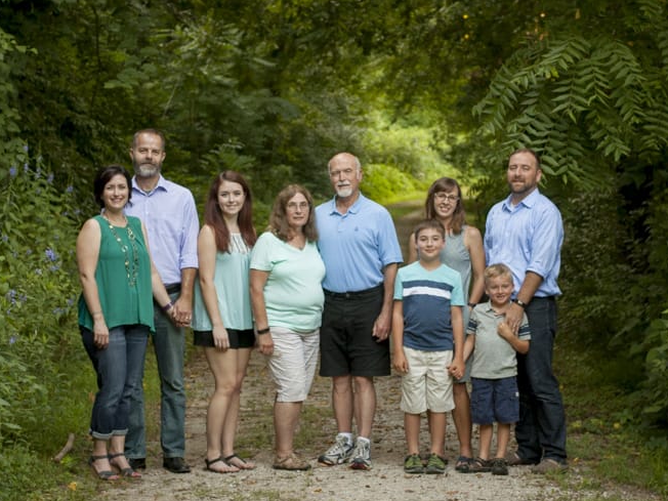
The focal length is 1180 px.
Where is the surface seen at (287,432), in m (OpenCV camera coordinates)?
(-0.32, 1.27, 8.19)

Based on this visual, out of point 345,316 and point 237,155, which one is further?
point 237,155

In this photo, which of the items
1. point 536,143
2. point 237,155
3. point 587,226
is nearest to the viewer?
point 536,143

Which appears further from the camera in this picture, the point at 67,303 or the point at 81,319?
the point at 67,303

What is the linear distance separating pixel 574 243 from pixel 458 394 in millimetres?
6716

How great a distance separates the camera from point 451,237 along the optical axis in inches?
330

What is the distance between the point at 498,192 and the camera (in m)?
15.2

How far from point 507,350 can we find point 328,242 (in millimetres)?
1442

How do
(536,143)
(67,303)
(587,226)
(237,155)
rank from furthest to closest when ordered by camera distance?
(237,155)
(587,226)
(67,303)
(536,143)

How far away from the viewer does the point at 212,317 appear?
8.02 meters

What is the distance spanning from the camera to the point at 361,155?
1465 inches

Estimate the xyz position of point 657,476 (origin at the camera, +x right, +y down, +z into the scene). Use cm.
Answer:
(209, 147, 769)

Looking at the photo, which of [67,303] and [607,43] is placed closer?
[607,43]

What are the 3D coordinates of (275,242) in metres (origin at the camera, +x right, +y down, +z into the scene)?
(-0.41, -0.06, 8.12)

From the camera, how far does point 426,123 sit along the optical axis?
172 feet

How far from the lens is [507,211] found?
817cm

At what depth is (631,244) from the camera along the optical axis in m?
12.2

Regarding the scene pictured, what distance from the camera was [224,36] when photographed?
15.4 metres

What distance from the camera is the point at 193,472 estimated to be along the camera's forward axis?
26.6 ft

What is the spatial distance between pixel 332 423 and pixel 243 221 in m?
2.61

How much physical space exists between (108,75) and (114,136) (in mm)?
1288

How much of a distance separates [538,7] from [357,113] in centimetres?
2724

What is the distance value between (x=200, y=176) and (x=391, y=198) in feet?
91.9
